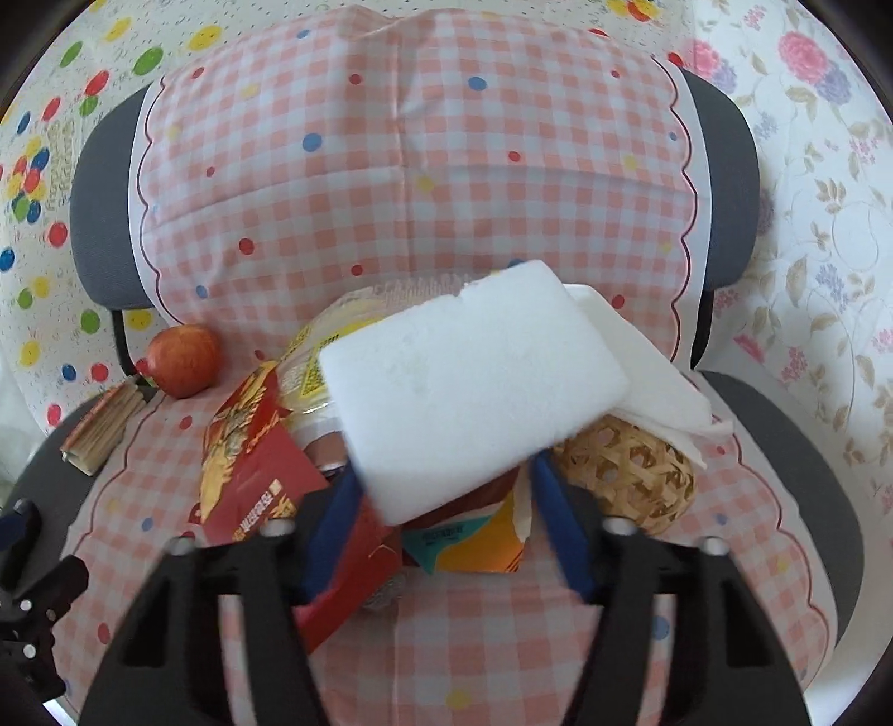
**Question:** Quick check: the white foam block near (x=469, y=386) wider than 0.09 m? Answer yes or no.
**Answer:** no

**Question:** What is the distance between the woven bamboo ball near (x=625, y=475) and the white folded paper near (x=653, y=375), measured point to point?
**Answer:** 6.3 cm

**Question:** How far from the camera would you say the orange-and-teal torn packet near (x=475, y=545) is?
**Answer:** 14.7 cm

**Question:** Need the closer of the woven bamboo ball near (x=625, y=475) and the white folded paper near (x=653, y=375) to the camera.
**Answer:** the woven bamboo ball

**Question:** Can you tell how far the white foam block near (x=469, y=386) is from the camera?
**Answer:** 11.0 cm

